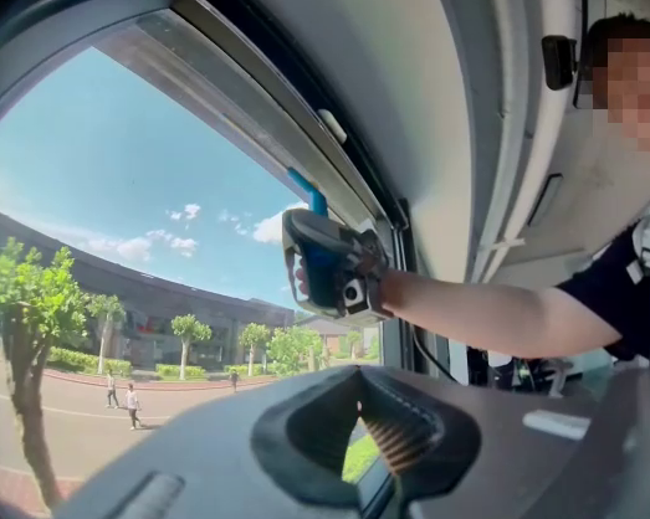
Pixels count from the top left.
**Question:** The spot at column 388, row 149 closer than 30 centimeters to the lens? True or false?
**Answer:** false

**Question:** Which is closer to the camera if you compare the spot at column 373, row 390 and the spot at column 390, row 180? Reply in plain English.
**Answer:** Depth-wise, of the spot at column 373, row 390 and the spot at column 390, row 180, the nearer is the spot at column 373, row 390.

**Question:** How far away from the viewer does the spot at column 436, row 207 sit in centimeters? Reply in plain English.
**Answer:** The distance between the lens and the spot at column 436, row 207 is 68.0 centimeters.

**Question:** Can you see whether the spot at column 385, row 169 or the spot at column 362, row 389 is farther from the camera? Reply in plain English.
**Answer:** Seen from the camera, of the spot at column 385, row 169 and the spot at column 362, row 389 the further one is the spot at column 385, row 169.

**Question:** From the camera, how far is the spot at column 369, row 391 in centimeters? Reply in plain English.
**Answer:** Measured from the camera, the spot at column 369, row 391 is 8.4 centimeters away.

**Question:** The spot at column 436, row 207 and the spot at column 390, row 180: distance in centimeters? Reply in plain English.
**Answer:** The distance separating the spot at column 436, row 207 and the spot at column 390, row 180 is roughly 25.7 centimeters.

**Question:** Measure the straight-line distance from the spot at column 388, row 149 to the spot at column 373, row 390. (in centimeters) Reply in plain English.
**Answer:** Going straight from the spot at column 388, row 149 to the spot at column 373, row 390 covers 57.9 centimeters.

